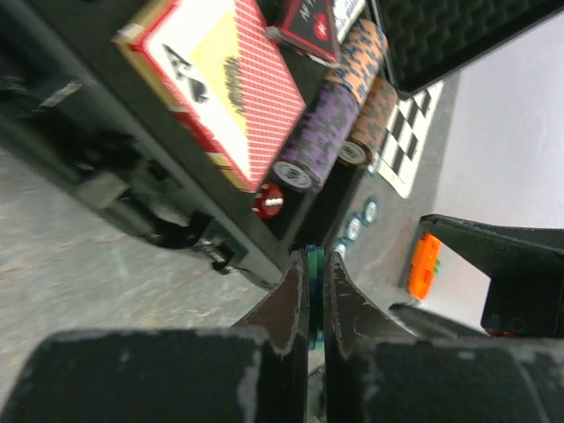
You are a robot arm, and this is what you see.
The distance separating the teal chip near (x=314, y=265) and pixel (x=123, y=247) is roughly 15.1cm.
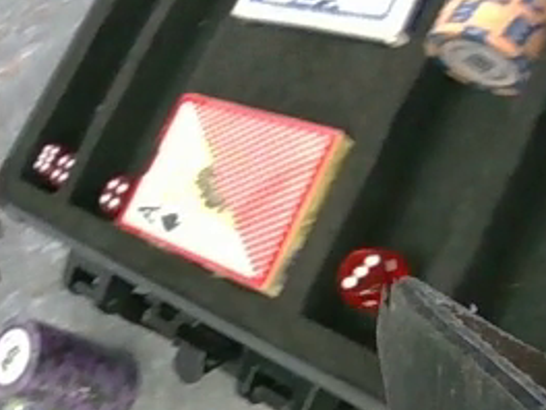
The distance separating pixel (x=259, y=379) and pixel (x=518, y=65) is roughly 14.1cm.
